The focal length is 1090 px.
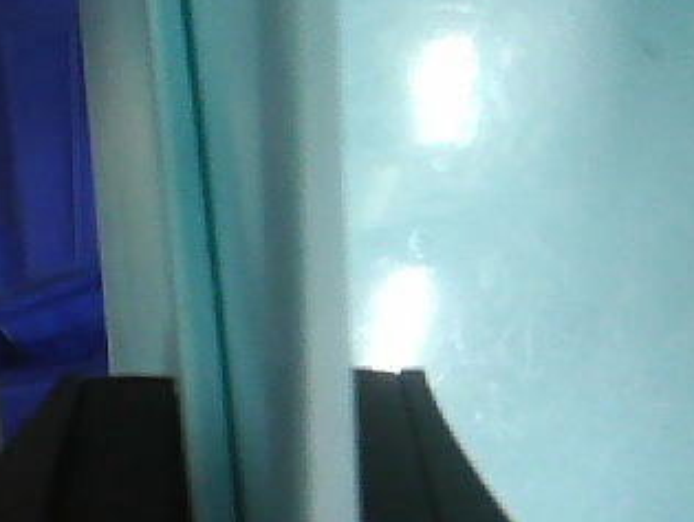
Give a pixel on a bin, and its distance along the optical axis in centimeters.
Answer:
[600, 82], 20.4 centimeters

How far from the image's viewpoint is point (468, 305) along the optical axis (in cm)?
20.6

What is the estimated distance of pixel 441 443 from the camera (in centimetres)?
9.5

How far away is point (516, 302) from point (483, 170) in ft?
0.08

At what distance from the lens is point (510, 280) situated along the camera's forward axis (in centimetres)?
20.7

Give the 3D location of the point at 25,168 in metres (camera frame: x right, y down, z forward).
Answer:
(-0.139, -0.039, 0.460)

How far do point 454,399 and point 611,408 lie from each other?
0.102ft

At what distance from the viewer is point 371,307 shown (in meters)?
0.20

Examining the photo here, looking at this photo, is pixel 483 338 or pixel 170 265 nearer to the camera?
pixel 170 265

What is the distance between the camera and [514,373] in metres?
0.21

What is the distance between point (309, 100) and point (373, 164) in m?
0.12

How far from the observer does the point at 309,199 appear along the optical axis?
0.256ft

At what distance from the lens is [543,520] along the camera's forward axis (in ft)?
0.71

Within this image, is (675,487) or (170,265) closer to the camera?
(170,265)

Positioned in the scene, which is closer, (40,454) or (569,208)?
(40,454)

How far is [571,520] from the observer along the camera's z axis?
22.0 centimetres

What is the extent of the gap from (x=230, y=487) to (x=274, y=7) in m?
0.04

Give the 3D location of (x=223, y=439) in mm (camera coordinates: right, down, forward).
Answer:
(-10, 15, 94)
